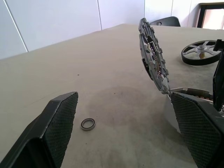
**Using depth, how far is the surface at 70,99 from the surface at 179,108?
(A) 214 mm
(B) 104 mm
(C) 72 mm
(D) 149 mm**
C

**Give me the range from the camera to the surface at 70,99.
(A) 19 mm
(B) 41 mm
(C) 194 mm
(D) 90 mm**
D

**Please tell me the depth of the surface at 146,112 as seen from the camera.
(A) 202 mm
(B) 100 mm**
A

